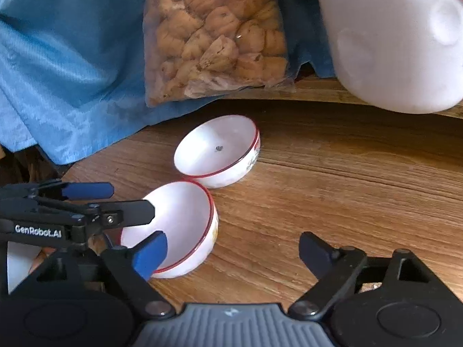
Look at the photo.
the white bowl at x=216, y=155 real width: 8.2 cm
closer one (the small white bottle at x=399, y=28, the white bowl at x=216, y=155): the small white bottle
